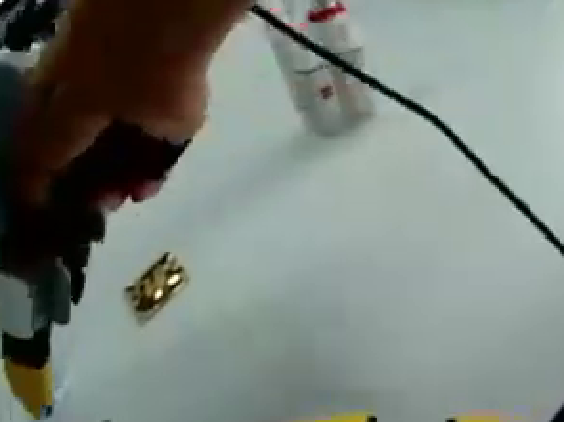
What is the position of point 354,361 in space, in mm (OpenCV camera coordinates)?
(42, 94, 239)

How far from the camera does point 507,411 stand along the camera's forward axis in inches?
6.89

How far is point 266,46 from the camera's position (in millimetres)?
820

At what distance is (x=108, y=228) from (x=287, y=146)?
25.6 centimetres

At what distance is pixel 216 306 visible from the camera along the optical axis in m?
0.321

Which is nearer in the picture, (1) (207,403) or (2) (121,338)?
(1) (207,403)

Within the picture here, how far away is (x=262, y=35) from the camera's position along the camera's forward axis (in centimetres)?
91.0

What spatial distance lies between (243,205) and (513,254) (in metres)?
0.257

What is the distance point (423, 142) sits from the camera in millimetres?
376

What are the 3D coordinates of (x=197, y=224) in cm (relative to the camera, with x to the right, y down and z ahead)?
(-8.8, 1.3, 41.5)

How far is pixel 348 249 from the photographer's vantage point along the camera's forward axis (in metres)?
0.310

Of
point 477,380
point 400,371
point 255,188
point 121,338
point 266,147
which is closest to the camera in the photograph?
point 477,380

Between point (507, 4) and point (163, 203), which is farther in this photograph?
point (507, 4)

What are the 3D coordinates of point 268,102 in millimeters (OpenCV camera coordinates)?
(-25, -156, 577)

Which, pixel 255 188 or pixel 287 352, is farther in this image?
pixel 255 188

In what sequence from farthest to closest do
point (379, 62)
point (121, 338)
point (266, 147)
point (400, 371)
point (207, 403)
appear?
point (379, 62) > point (266, 147) > point (121, 338) > point (207, 403) > point (400, 371)

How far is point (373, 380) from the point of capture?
22.4cm

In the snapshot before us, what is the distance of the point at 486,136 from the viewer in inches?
13.73

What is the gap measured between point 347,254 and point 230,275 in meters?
0.102

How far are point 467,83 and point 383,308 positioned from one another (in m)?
0.322

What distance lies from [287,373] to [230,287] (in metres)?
0.101

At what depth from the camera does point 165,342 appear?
315 mm

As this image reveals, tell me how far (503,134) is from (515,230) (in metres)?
0.130
